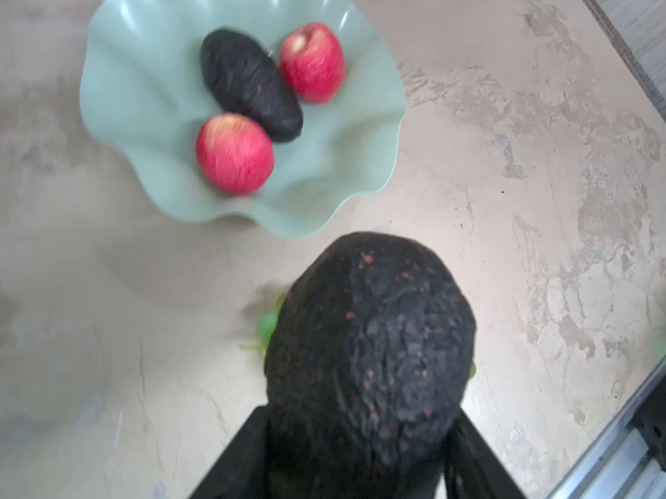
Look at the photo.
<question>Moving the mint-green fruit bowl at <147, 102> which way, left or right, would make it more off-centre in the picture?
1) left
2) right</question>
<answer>1) left</answer>
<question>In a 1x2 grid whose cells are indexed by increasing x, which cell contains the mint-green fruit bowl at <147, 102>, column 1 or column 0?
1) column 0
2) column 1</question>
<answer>1) column 0</answer>
